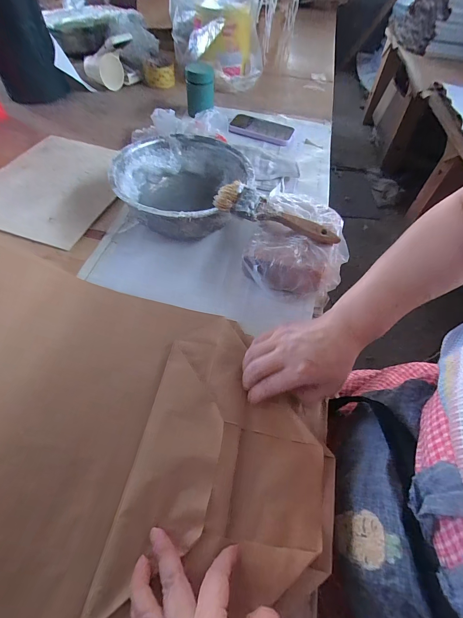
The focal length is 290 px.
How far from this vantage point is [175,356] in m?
0.344

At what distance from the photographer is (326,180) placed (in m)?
0.599

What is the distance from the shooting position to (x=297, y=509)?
27.0cm

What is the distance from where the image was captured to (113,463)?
28.1cm

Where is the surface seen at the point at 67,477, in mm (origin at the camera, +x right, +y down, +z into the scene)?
(-153, 158, 270)

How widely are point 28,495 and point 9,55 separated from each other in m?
0.905

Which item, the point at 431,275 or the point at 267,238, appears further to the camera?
the point at 267,238

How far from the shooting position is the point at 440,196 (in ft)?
3.912

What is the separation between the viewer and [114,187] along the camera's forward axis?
41.8cm

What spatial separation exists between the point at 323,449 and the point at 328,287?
210mm

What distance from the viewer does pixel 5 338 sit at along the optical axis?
1.075 ft

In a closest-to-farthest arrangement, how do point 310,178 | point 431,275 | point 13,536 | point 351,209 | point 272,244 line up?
point 13,536 → point 431,275 → point 272,244 → point 310,178 → point 351,209

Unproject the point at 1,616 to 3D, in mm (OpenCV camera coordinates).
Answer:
(-171, 229, 215)

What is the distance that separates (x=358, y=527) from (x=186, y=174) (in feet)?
1.874

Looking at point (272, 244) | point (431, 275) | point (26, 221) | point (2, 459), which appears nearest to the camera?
point (2, 459)

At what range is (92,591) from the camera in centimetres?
23.0

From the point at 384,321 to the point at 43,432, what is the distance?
0.375m

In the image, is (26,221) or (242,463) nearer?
(242,463)

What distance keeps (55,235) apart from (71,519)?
1.284 ft

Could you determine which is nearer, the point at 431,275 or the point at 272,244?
the point at 431,275

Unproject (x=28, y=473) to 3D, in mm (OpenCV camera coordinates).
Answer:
(-186, 151, 265)

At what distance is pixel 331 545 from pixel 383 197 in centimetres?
187.1

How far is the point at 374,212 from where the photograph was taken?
5.360ft
